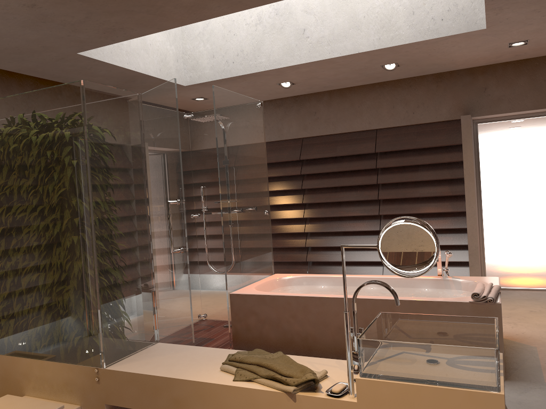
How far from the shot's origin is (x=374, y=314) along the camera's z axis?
3.36 m

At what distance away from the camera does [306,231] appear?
6130 mm

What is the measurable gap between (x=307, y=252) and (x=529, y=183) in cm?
273

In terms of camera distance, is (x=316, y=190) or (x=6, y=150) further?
(x=316, y=190)

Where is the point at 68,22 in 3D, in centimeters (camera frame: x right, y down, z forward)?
(-134, -119, 309)

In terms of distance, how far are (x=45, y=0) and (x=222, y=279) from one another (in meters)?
3.04

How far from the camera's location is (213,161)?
4902mm

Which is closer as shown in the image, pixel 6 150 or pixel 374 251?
pixel 6 150

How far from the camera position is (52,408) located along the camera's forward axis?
76.0 inches

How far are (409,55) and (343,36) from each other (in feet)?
2.19

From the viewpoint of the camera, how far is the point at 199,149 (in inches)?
196

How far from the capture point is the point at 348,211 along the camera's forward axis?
5909mm

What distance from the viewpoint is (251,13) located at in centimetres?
467

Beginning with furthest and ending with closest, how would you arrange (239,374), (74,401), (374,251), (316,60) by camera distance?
(374,251), (316,60), (74,401), (239,374)

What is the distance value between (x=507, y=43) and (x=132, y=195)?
3.72 m

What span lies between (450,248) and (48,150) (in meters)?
4.62

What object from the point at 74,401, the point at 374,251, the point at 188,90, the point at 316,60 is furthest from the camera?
the point at 374,251

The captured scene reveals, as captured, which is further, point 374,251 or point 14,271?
point 374,251

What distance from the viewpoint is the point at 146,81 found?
15.5 ft

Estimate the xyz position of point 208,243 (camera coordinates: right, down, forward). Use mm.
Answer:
(-676, 407, 4973)

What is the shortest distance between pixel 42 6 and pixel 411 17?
2854 millimetres

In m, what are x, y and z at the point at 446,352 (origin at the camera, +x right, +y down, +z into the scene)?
(0.51, 0.43, 1.39)

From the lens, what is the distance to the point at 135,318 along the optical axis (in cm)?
214
